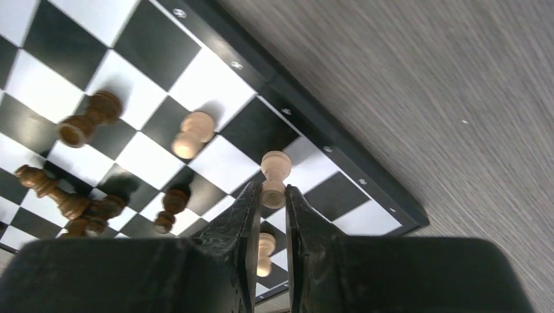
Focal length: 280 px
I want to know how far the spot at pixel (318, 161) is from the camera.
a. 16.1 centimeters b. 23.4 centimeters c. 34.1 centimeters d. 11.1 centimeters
a
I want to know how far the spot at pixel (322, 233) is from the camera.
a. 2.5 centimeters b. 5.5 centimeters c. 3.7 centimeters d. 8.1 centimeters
d
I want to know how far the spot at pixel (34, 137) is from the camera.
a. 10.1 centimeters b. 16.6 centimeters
b
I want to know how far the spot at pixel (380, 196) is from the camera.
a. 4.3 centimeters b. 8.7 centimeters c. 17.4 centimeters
c
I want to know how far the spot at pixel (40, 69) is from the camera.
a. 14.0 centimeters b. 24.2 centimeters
a
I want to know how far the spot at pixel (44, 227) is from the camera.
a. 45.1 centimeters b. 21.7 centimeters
b
